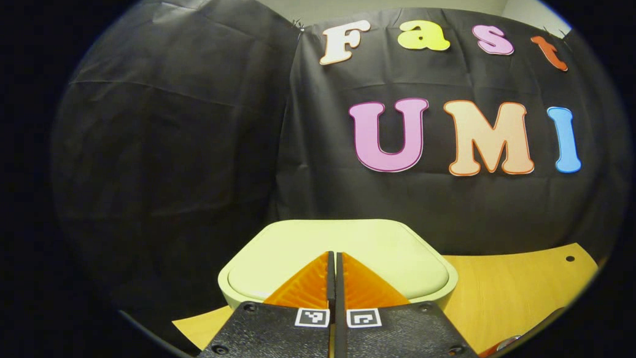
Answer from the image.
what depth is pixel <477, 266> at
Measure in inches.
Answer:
15.6 inches
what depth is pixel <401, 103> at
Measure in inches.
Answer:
23.3 inches
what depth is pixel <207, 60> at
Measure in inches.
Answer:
17.5 inches
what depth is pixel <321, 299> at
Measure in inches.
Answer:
3.4 inches
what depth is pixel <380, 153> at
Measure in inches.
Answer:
25.8 inches
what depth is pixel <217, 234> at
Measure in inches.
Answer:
22.8 inches
